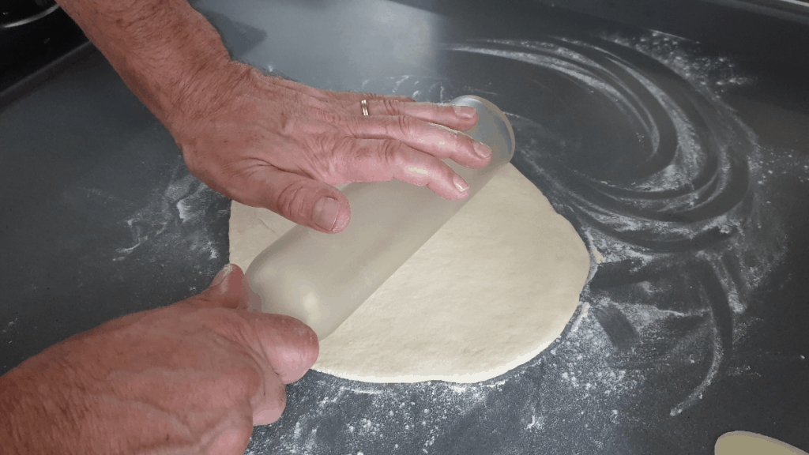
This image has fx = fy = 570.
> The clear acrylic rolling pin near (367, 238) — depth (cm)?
32.1
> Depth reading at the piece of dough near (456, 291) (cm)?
36.9
